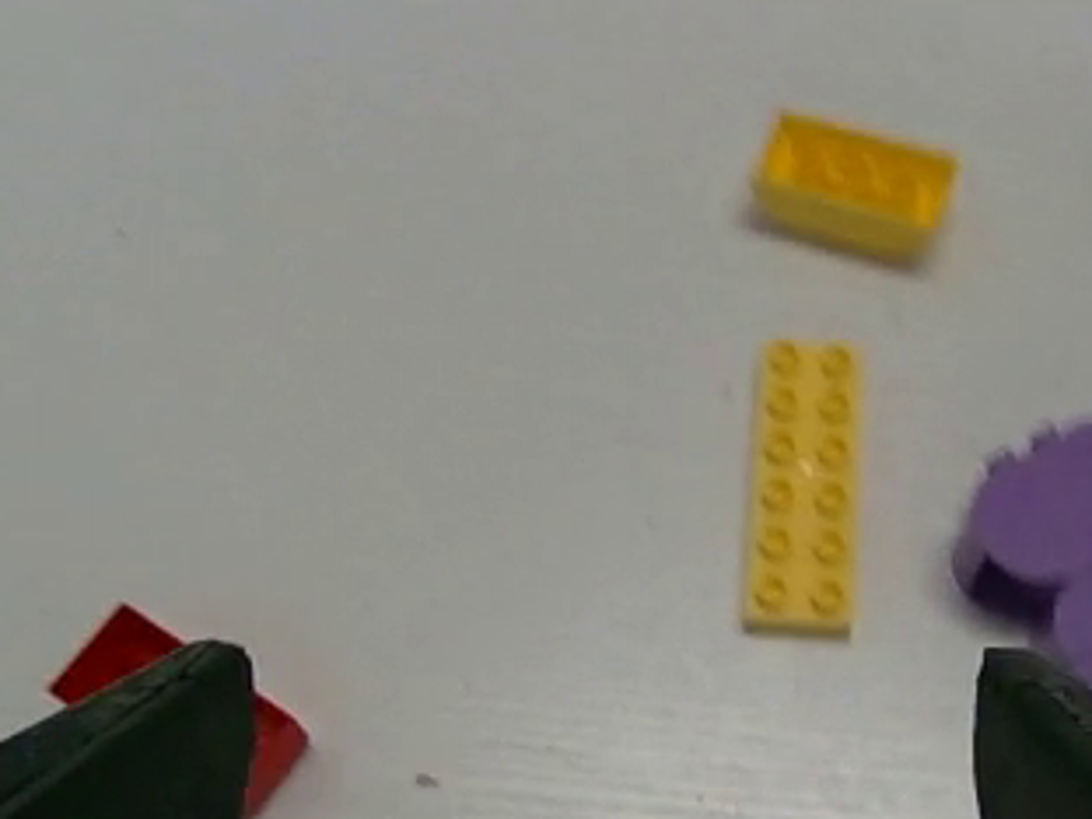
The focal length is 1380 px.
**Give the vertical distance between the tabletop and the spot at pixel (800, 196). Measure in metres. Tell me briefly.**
Measured up from the tabletop, the spot at pixel (800, 196) is at 0.019 meters.

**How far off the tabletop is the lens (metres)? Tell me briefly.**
The camera is 0.381 meters above the tabletop.

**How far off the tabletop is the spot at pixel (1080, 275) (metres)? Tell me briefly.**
Relative to the tabletop, the height of the spot at pixel (1080, 275) is 0.000 meters.

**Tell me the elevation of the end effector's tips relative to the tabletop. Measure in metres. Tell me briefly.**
The tool tip's height over the tabletop is 0.239 meters.

